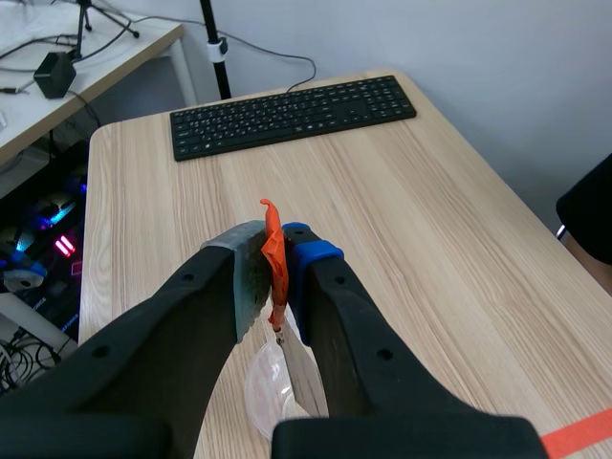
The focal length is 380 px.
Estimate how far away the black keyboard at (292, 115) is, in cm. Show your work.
True size ≈ 41.7 cm
Edges: (172, 137), (405, 95)
Apparent size = √((405 - 172)² + (137 - 95)²) = 237 px
Depth = focal length · true size / apparent size = 380 · 41.7 / 237 = 66.9 cm
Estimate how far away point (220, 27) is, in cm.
88.4
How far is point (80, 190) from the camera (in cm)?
89.7
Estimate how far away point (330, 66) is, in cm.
83.1
